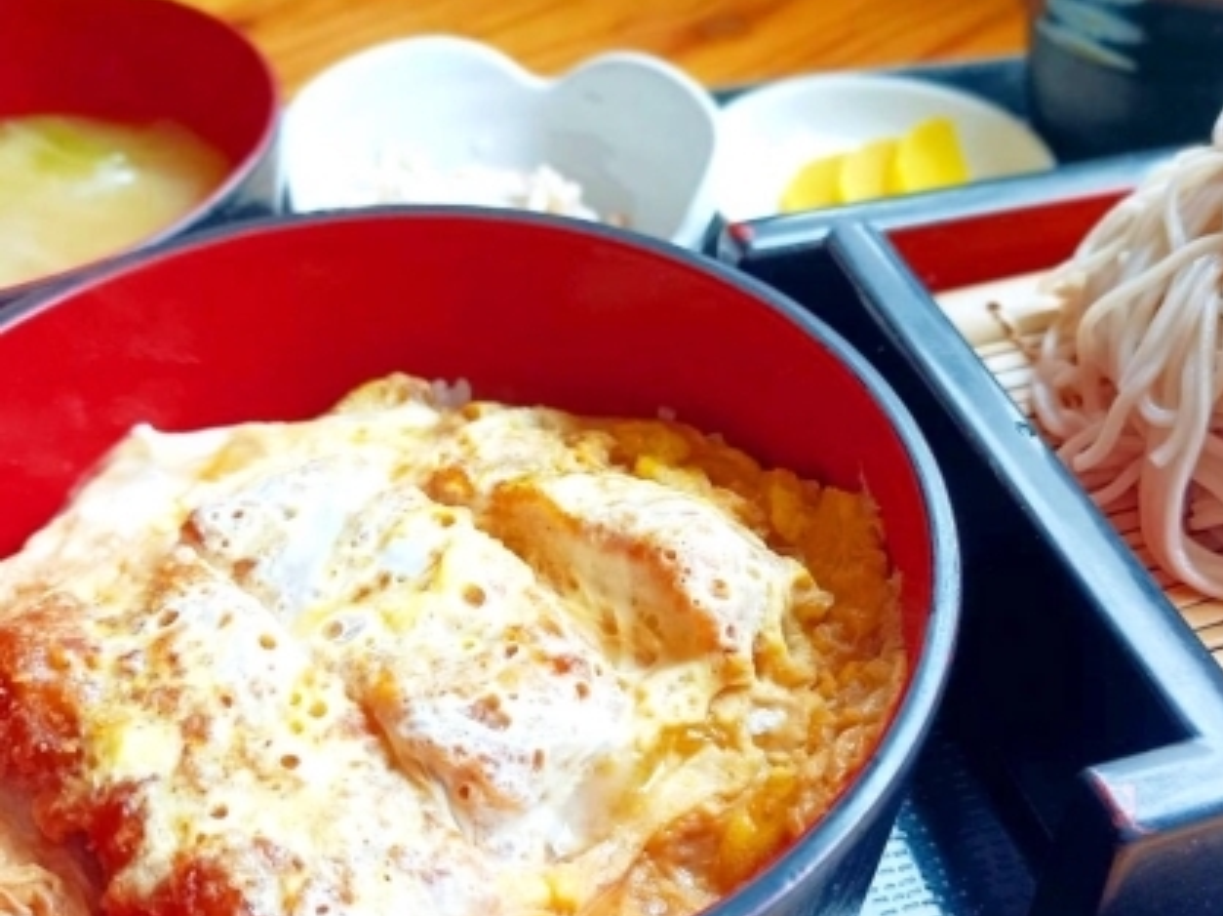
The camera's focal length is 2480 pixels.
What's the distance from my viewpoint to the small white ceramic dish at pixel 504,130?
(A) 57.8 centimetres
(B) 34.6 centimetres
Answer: A
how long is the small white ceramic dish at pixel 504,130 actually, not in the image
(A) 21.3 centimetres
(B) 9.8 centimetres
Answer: B
